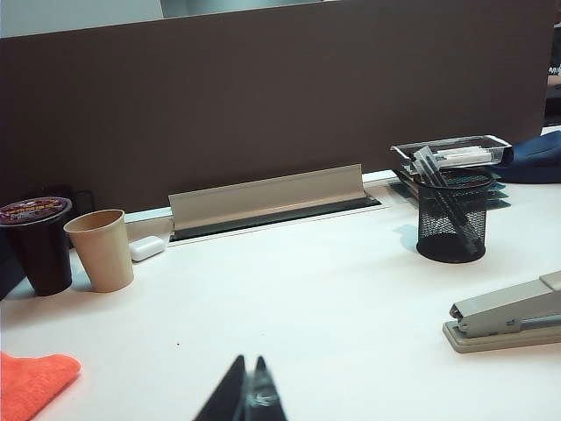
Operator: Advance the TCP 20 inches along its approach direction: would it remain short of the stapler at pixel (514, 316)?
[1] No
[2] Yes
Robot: [1] No
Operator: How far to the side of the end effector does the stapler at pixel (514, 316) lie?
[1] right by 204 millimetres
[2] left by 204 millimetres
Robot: [1] right by 204 millimetres
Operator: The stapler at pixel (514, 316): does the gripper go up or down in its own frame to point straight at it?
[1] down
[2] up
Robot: [1] down
